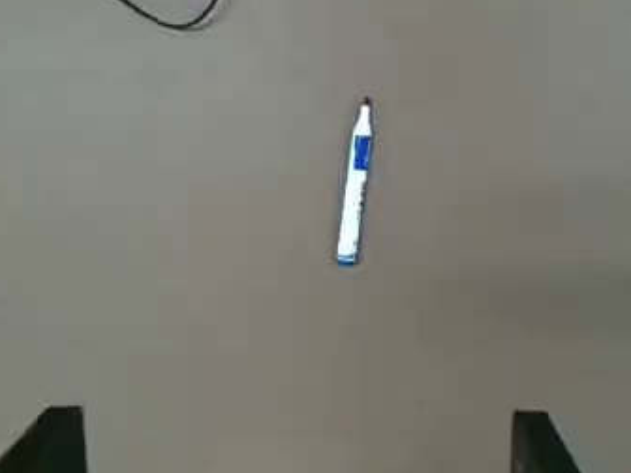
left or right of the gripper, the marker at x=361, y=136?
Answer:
Right.
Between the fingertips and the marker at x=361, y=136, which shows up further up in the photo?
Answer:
The marker at x=361, y=136.
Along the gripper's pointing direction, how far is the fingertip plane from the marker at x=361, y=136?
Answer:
Roughly 0.447 metres.
